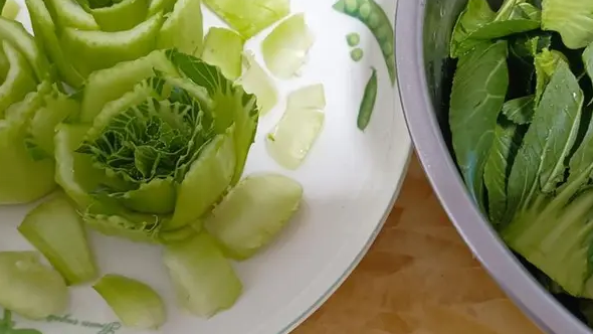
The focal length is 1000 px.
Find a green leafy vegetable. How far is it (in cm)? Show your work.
Pixel: (154, 145)
Opposite edges: (75, 203), (238, 87)
Size in pixels = √((238 − 75)² + (203 − 87)²) = 200 px
Real size ≈ 7.0 cm
Distance = focal length × real size ÷ size in pixels = 1000 × 7.0 ÷ 200 = 35.0 cm
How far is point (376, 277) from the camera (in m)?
0.37
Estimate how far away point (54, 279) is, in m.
0.35
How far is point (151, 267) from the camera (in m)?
0.36
